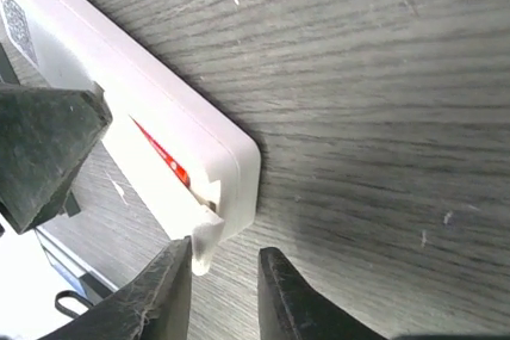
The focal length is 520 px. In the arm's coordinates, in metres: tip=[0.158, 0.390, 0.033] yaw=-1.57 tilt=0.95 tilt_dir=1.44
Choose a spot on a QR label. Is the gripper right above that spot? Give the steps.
QR label: pixel (17, 29)
Spot straight below the gripper: (222, 256)
Offset right in the picture ≈ -0.133 m
Offset up in the picture ≈ 0.020 m
Picture right, in the arm's axes = (cos(yaw), sin(yaw)) = (cos(-1.57), sin(-1.57)) = (0.001, -1.000)
Picture up, in the arm's axes = (-sin(yaw), cos(yaw)) = (1.000, 0.001)
Move = offset right * picture right + offset up * picture up = -0.133 * (0.001, -1.000) + 0.020 * (1.000, 0.001) = (0.020, 0.133) m
Target = tip + move = (0.158, 0.390) + (0.020, 0.133) = (0.178, 0.523) m
Distance to move = sqrt(0.020^2 + 0.133^2) = 0.134 m
Lined up (within 0.02 m)? 0.134 >= 0.02, so no
